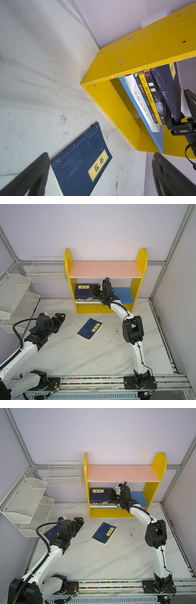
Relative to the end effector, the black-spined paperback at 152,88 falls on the right.
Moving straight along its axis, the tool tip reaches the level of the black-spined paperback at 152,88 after 17.9 centimetres.
